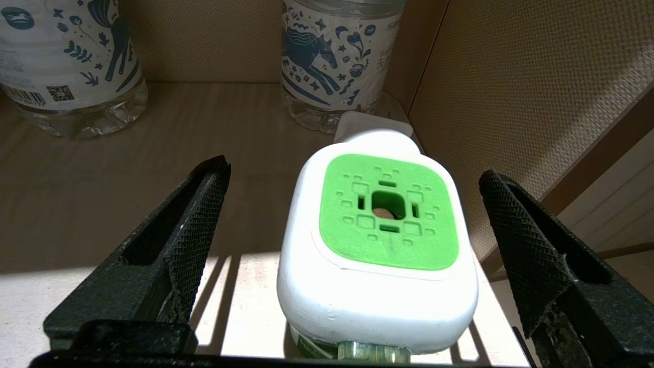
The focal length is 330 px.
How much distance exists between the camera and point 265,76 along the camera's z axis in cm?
24.5

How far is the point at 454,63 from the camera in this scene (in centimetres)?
18.3

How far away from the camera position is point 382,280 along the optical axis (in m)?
0.069

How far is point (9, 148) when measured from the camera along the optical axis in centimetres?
18.0

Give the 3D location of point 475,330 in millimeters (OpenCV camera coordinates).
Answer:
(64, 63, 143)

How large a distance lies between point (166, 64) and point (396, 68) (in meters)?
0.161

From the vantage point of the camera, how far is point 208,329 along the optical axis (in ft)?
0.430

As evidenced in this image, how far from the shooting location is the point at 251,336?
13.1cm

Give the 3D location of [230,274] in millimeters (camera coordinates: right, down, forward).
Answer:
(-44, 40, 148)

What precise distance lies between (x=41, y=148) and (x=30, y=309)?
101 millimetres

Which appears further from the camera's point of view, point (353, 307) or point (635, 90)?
point (635, 90)

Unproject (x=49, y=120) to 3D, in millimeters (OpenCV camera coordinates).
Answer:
(-151, -35, 176)

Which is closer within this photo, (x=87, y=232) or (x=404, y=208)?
(x=404, y=208)

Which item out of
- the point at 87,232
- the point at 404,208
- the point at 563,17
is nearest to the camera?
the point at 404,208

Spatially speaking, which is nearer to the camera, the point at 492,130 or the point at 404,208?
the point at 404,208

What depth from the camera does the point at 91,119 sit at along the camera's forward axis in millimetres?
183

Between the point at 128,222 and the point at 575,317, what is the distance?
0.570ft

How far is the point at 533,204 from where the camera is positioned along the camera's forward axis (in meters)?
0.096

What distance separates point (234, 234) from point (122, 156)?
86 millimetres

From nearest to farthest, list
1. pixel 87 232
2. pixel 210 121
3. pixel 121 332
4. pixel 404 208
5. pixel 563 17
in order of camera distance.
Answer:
pixel 121 332 → pixel 404 208 → pixel 563 17 → pixel 87 232 → pixel 210 121

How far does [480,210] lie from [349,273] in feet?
0.400

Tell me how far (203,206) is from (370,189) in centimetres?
4.7

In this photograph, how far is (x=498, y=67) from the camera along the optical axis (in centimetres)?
15.0
